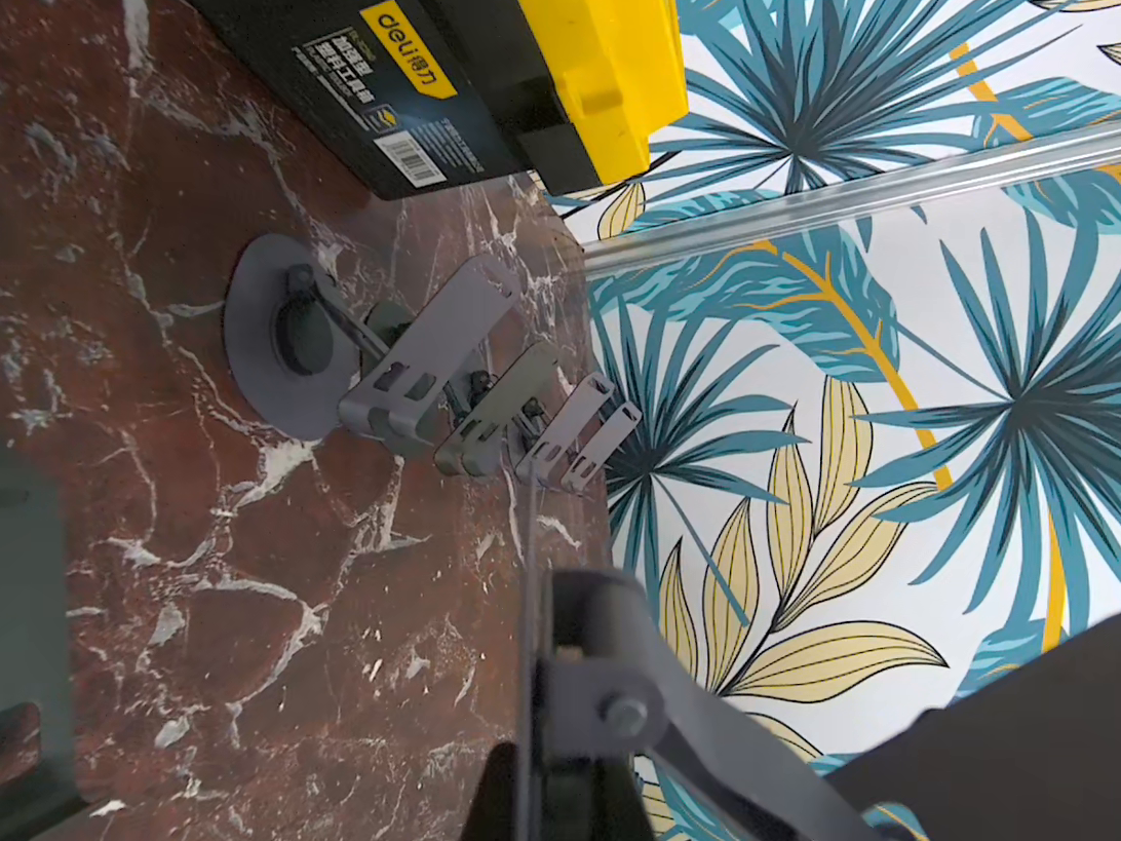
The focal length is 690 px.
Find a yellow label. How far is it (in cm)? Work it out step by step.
Location: (388, 22)
Edges: (375, 5), (445, 99)
Apparent size = sqrt((445 - 375)^2 + (99 - 5)^2) = 117 px
True size ≈ 4.9 cm
Depth = focal length * true size / apparent size = 690 * 4.9 / 117 = 28.9 cm
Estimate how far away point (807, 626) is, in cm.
76.4
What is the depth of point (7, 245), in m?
0.197
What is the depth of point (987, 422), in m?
0.749
